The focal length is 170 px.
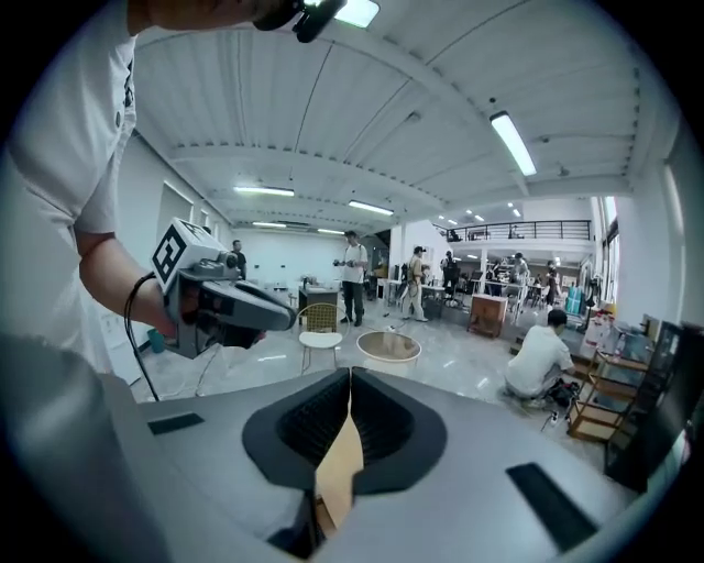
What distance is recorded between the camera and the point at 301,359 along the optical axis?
6.493 ft

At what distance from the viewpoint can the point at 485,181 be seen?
2322mm

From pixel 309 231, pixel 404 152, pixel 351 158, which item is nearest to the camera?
pixel 404 152

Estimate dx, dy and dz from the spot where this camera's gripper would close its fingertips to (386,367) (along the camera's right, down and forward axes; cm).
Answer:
(28.3, 64.1, 119.3)

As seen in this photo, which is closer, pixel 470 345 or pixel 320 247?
pixel 470 345

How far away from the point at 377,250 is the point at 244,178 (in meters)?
4.703

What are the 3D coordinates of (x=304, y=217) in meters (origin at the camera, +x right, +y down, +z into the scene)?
(-1.670, -2.301, 5.215)

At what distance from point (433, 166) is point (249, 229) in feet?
18.814

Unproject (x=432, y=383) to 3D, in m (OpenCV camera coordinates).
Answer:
(0.861, 1.067, 1.556)

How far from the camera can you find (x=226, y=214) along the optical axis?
13.927 feet

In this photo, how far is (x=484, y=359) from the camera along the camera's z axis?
6.404 feet

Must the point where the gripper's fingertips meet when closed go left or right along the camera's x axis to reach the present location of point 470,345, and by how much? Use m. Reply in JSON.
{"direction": "right", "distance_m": 2.013}

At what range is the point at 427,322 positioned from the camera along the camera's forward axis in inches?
143.57

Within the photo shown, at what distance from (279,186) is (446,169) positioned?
3461 mm

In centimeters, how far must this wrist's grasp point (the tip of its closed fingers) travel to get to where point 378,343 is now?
175.5

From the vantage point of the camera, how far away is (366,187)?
11.025ft

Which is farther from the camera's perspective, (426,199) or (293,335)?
(426,199)

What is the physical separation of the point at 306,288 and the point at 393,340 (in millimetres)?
1510

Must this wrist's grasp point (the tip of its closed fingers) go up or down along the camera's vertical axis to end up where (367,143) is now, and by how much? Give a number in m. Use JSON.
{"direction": "up", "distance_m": 2.116}

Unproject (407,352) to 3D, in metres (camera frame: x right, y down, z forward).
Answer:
(0.538, 0.672, 1.554)

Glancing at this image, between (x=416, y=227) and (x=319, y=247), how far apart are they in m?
3.441

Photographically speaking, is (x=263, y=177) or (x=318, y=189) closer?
(x=263, y=177)

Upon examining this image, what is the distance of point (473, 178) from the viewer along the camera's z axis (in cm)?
234.6

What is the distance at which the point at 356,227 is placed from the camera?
5824 mm

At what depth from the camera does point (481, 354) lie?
6.856 feet

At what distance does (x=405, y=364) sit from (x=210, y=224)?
574.8 centimetres

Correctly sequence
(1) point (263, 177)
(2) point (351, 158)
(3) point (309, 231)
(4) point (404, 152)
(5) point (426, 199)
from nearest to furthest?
(4) point (404, 152) < (2) point (351, 158) < (1) point (263, 177) < (5) point (426, 199) < (3) point (309, 231)
